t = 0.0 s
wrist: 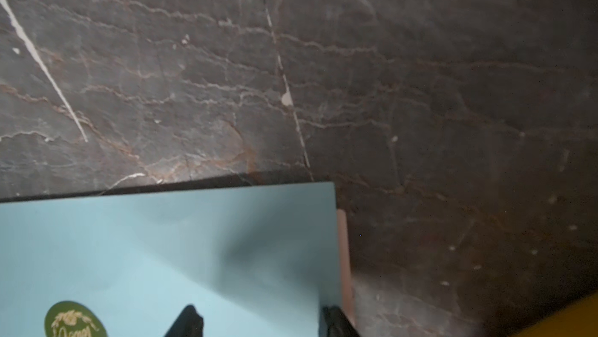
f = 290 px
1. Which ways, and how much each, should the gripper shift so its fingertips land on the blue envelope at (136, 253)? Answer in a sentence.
Getting the fingertips onto the blue envelope at (136, 253) requires moving 51 millimeters to the left, 6 millimeters up and 21 millimeters forward.
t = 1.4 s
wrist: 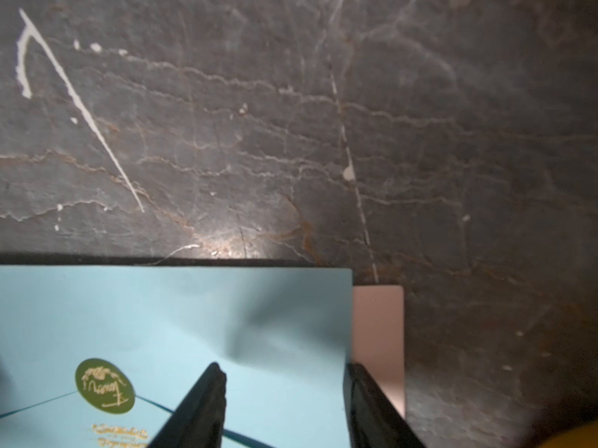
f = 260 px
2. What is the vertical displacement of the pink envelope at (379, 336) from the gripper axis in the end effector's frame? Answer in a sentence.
The vertical component of the pink envelope at (379, 336)'s offset from the gripper axis, in the wrist image, is 16 millimeters up.
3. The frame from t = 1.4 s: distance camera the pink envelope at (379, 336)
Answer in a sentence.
Measured from the camera, the pink envelope at (379, 336) is 90 millimeters away.
